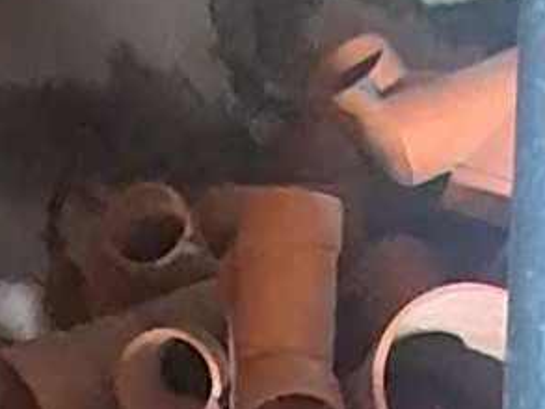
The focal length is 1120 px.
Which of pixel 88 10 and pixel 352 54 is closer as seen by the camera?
pixel 352 54

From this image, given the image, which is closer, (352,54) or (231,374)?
(231,374)

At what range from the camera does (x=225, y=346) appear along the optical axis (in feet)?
2.154

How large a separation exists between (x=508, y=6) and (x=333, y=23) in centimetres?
17.3

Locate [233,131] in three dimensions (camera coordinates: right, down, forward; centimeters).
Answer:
(-3.9, -7.4, 113.2)

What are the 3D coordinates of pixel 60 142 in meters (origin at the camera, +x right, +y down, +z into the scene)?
(-0.249, -0.073, 1.318)

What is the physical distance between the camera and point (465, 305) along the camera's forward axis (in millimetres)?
630

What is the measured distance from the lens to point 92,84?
1266 millimetres

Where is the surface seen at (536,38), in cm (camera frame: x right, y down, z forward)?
(6.0, -3.8, 25.6)

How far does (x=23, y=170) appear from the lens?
4.481 feet

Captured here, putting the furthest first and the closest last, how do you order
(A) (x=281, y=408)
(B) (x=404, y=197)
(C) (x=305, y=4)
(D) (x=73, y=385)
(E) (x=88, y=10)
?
(E) (x=88, y=10) → (C) (x=305, y=4) → (B) (x=404, y=197) → (D) (x=73, y=385) → (A) (x=281, y=408)

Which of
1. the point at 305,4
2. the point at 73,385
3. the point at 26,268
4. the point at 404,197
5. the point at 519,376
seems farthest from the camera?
the point at 26,268

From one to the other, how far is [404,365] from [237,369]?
21.8 cm

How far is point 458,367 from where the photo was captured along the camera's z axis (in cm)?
80.3

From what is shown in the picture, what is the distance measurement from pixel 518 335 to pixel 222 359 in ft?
1.273

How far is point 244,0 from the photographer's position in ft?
3.688

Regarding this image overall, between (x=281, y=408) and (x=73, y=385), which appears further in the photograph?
(x=73, y=385)

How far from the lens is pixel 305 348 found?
652 mm

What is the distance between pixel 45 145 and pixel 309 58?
1.353 ft

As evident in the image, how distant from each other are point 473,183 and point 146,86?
539 millimetres

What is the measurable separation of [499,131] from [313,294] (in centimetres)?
16.8

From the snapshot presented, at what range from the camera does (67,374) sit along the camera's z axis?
703 millimetres

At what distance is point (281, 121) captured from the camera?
3.591 ft
